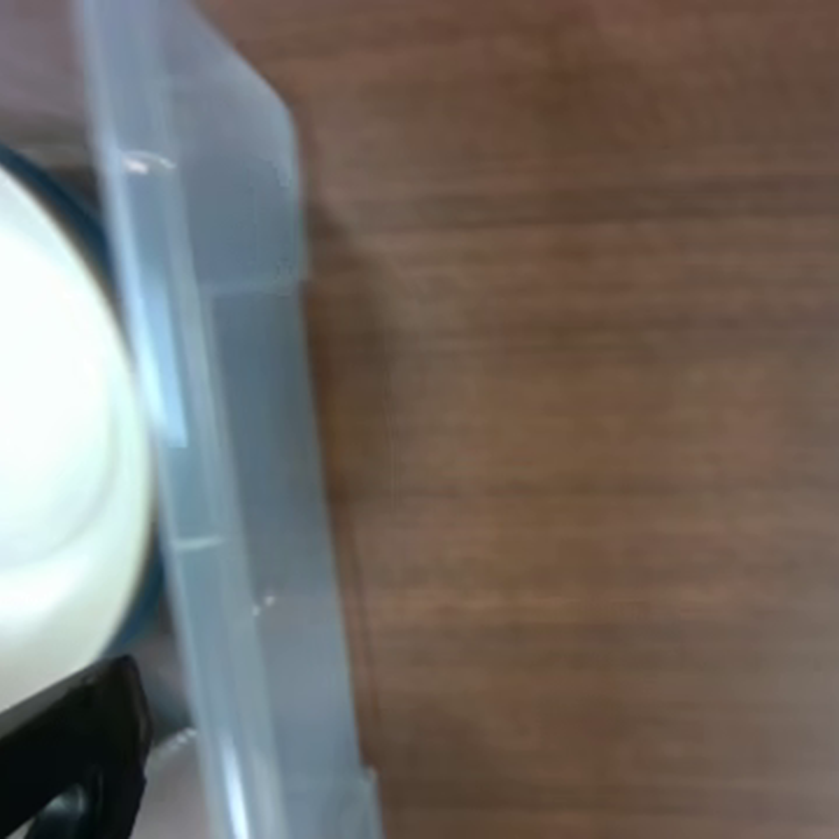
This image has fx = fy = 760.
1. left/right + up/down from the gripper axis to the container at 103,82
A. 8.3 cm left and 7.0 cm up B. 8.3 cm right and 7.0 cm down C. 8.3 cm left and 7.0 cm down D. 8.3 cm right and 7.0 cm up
A
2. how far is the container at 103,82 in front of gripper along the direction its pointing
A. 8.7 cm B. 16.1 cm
A
